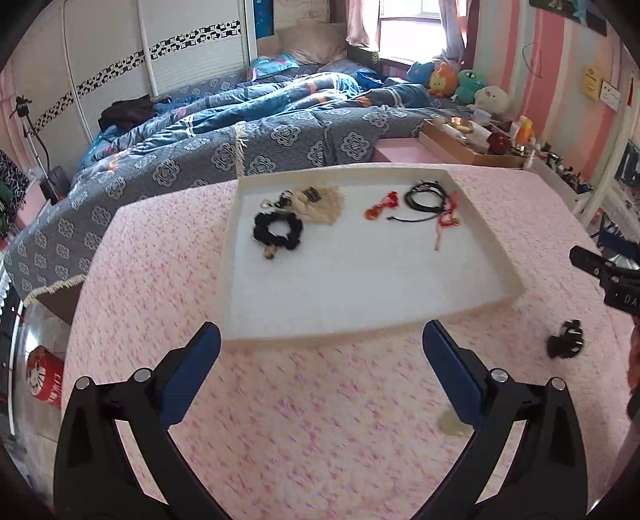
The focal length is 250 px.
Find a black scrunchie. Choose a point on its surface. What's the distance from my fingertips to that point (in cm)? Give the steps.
Where the fingertips would meet: at (319, 319), depth ~ 13.1 cm
Black scrunchie: at (263, 235), depth ~ 27.8 cm
Forward = object depth - fingertip depth = 27.8 - 13.1 = 14.7 cm
Right of the fingertips ~ -6.4 cm
Down from the fingertips ~ -5.7 cm
Total distance = sqrt(forward**2 + right**2 + down**2) = sqrt(14.7**2 + (-6.4)**2 + (-5.7)**2) = 17.0 cm
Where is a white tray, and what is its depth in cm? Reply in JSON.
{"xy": [354, 275], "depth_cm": 26.6}
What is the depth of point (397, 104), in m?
0.824
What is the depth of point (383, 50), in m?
1.611
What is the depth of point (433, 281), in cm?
25.9
